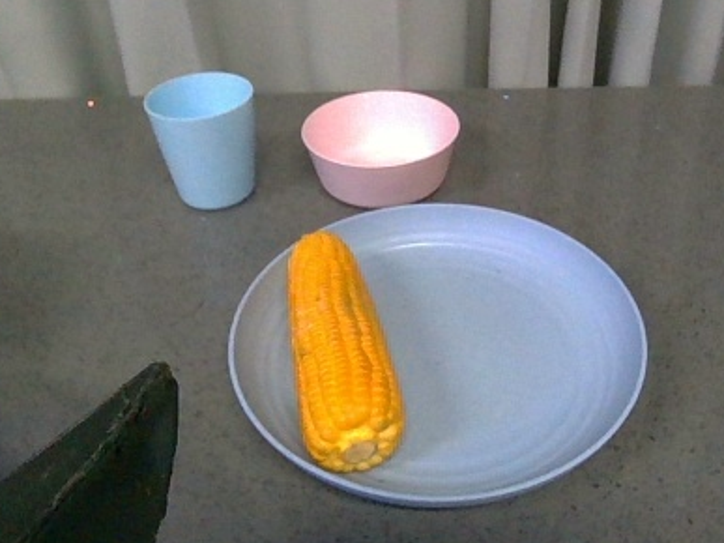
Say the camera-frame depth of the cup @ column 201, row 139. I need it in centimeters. 50.4 centimeters
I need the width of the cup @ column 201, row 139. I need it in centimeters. 6.6 centimeters
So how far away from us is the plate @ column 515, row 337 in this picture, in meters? 0.423 meters
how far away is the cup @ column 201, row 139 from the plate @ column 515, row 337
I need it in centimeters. 24.9 centimeters
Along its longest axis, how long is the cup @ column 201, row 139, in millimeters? 103 millimeters
